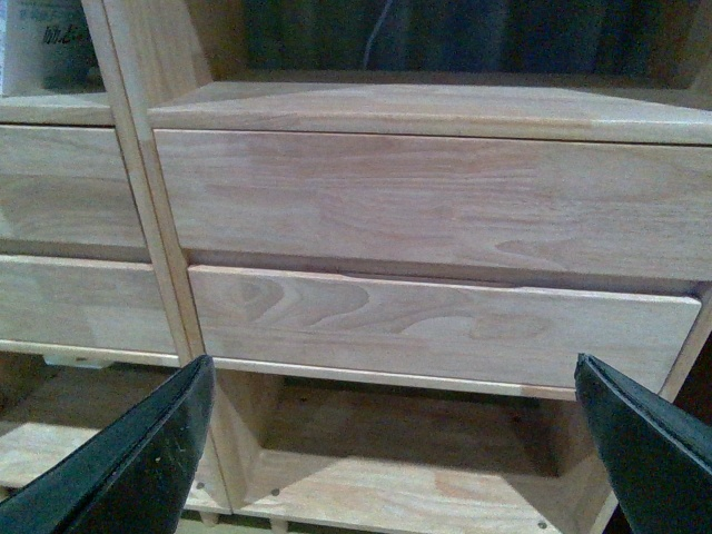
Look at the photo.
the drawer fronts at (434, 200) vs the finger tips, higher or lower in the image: Higher.
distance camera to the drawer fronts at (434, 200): 423 millimetres.
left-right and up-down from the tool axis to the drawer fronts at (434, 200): Right 65 millimetres / down 83 millimetres.
